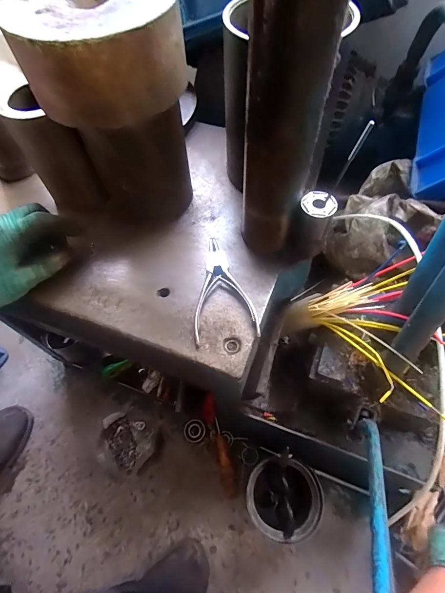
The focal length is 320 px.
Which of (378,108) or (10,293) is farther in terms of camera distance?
(378,108)

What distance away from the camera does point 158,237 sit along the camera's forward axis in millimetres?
432

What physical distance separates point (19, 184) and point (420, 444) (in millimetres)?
706

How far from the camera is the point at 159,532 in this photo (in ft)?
2.070

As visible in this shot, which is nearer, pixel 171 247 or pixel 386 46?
pixel 171 247

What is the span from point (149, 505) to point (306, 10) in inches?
30.64

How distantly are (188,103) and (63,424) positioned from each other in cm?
70.5

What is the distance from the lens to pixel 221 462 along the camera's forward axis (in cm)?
65.8

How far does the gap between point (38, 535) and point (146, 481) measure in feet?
0.726

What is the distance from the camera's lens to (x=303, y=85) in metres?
0.240

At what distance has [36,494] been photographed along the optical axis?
2.190 ft

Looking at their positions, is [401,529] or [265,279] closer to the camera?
[265,279]

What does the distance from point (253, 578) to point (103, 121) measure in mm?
760

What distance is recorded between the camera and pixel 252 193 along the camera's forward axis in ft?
1.137

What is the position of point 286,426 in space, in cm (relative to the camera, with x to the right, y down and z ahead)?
(9.4, 19.2, 47.8)

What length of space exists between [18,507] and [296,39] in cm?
87.9

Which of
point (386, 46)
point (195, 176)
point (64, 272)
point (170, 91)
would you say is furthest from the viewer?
point (386, 46)

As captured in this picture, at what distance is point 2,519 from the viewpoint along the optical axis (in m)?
0.649

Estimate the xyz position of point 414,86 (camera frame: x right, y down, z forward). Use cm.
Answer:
(32.8, -35.9, 55.2)

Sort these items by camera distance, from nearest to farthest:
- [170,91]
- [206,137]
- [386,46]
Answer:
[170,91] < [206,137] < [386,46]

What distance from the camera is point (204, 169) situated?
48.6cm

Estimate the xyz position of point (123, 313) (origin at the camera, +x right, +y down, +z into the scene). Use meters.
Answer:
(-0.113, 0.020, 0.370)

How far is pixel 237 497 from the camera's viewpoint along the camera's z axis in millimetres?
642
